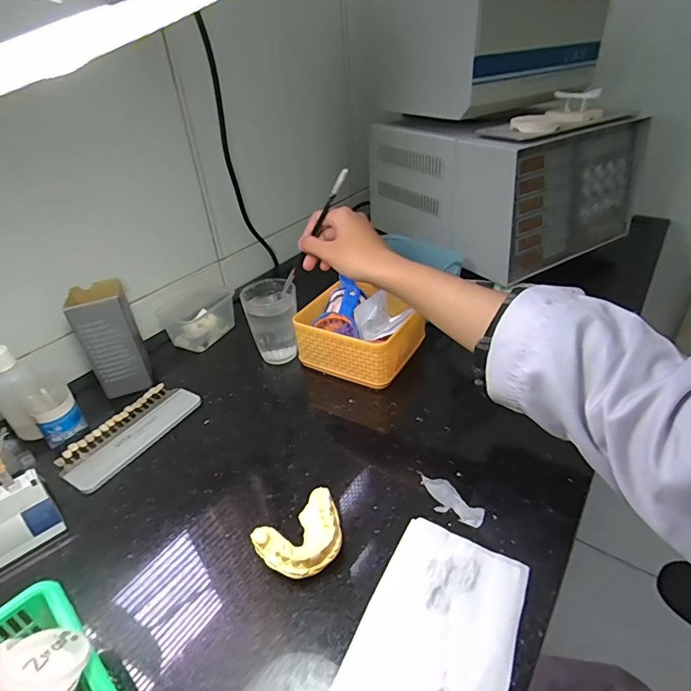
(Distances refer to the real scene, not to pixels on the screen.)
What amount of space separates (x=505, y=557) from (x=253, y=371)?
1.146 feet

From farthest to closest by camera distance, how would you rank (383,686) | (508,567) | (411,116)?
1. (411,116)
2. (508,567)
3. (383,686)

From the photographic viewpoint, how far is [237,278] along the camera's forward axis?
2.585 ft

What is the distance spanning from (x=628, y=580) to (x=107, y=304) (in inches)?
25.46

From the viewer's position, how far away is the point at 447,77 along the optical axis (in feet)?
2.166

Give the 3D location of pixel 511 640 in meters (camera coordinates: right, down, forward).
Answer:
(0.109, 0.194, 0.289)

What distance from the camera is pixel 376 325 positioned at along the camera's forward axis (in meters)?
0.573

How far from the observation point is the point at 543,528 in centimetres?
35.8

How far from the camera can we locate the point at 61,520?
0.385 meters

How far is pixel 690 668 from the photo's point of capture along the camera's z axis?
0.447 m

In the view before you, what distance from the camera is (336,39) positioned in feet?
2.737

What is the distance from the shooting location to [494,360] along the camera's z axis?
360 millimetres

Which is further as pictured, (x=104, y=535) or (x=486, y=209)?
(x=486, y=209)

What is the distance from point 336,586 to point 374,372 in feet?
0.755

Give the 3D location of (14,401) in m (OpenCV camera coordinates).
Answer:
(-0.348, 0.059, 0.461)

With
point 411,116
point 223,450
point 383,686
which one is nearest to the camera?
point 383,686

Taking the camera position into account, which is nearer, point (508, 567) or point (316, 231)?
point (508, 567)

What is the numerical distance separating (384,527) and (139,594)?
7.71 inches

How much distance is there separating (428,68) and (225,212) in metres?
0.393

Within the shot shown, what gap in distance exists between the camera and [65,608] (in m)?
0.278

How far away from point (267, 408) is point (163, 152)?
1.402ft

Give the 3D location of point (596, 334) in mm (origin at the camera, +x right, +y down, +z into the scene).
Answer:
(182, -8, 318)

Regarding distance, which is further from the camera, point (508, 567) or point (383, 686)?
point (508, 567)
